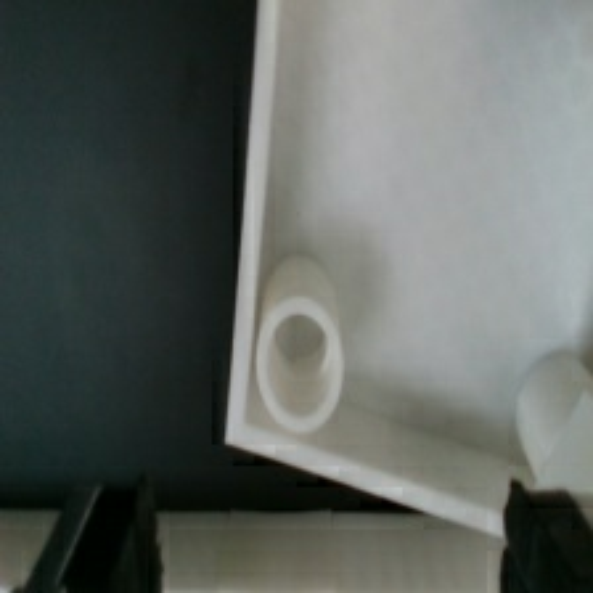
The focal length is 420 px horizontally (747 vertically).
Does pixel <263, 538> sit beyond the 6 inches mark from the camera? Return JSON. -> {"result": true}
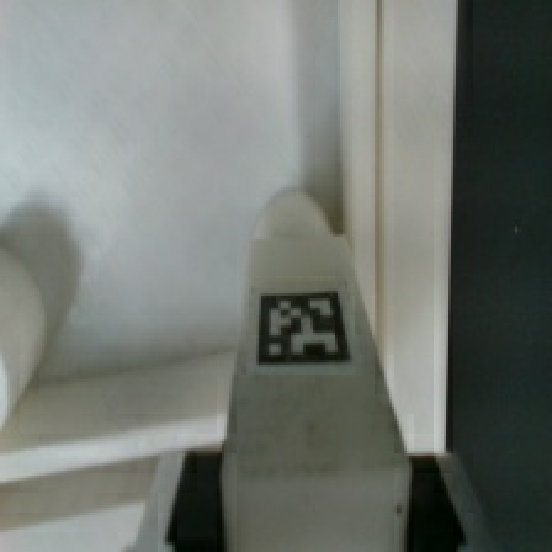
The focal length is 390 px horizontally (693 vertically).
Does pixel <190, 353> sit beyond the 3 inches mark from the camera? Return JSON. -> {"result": true}
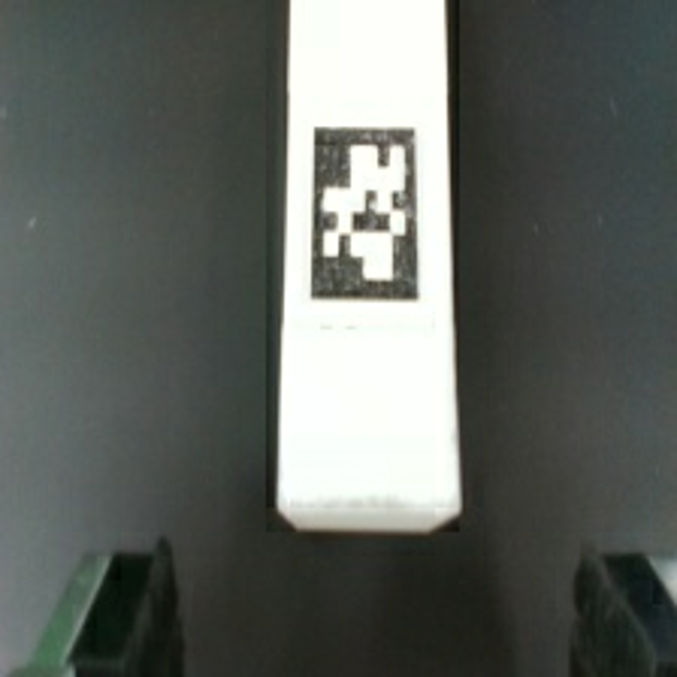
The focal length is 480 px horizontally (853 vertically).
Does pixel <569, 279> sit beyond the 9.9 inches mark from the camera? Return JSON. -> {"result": false}
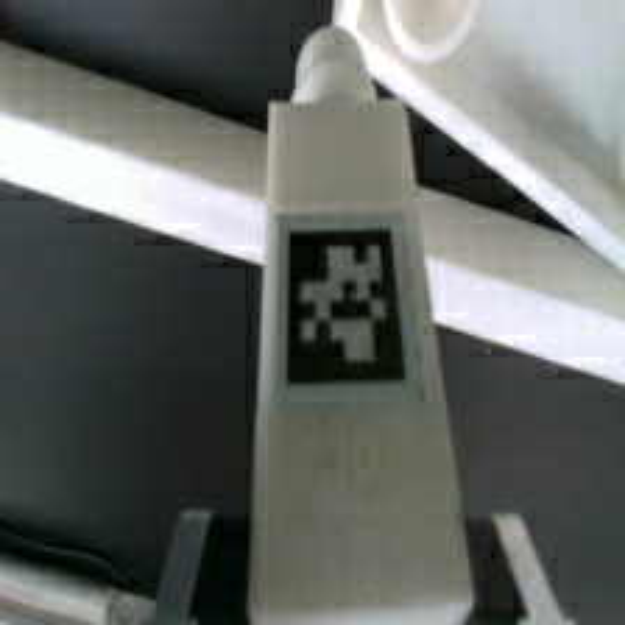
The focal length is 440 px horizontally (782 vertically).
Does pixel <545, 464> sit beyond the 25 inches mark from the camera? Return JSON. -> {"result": false}
